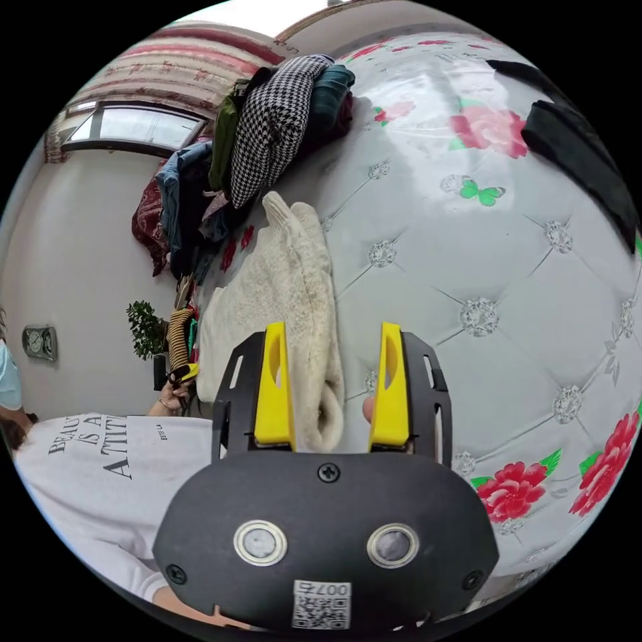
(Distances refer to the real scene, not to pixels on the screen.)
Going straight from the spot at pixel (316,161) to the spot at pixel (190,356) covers 40 in.
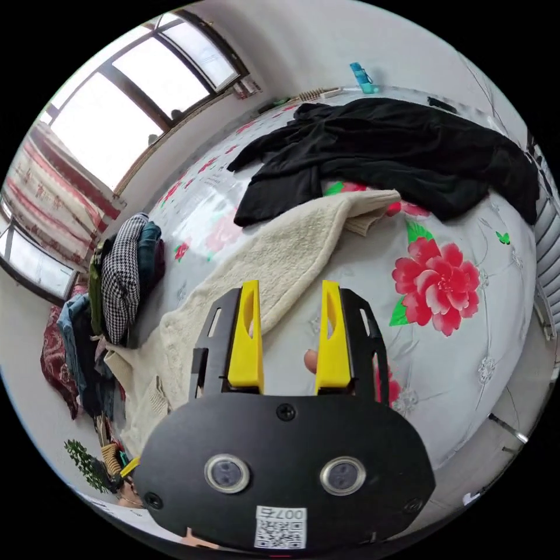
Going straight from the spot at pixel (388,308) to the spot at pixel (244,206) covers 14 in.
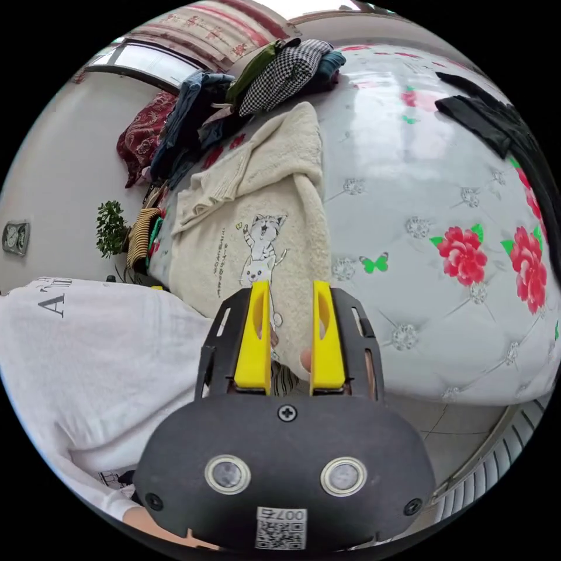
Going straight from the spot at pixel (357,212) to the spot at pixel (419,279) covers 5 in.
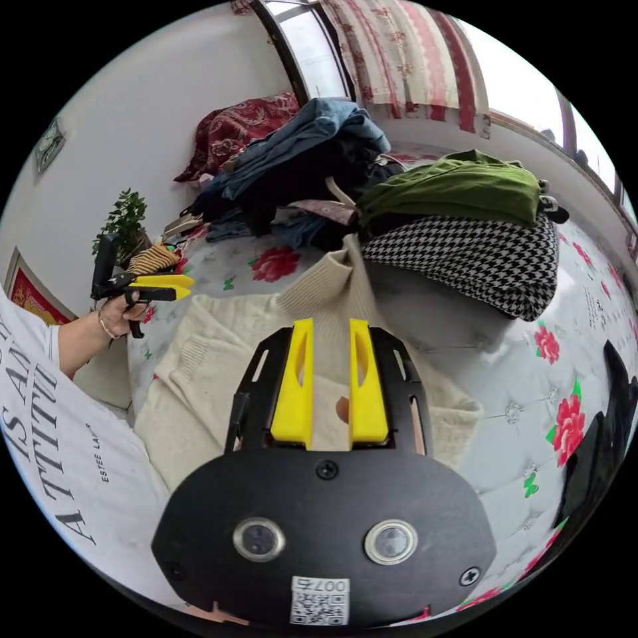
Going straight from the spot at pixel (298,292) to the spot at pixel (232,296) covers 8 in.
